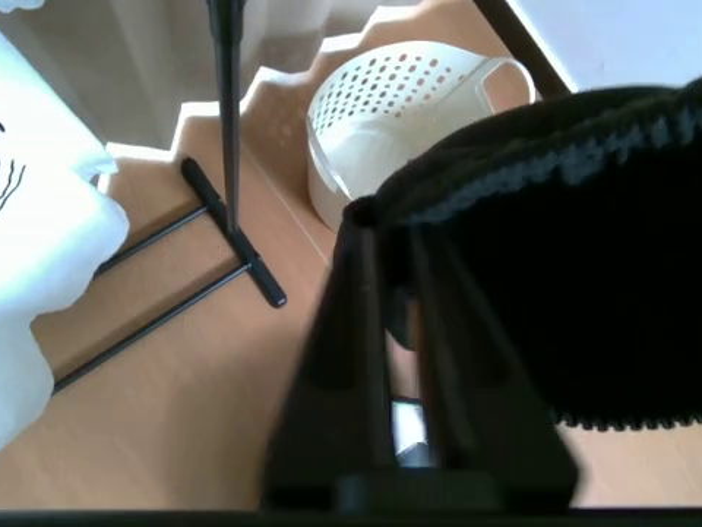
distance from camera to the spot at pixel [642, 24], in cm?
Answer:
110.2 cm.
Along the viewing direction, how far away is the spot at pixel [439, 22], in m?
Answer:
The camera is 1.419 m from the spot at pixel [439, 22].
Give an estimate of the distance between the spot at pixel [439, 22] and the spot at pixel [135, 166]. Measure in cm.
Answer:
Looks like 96.4 cm.
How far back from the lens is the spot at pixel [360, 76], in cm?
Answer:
Around 105.1 cm.
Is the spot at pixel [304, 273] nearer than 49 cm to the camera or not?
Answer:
No
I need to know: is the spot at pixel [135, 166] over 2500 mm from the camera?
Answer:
No
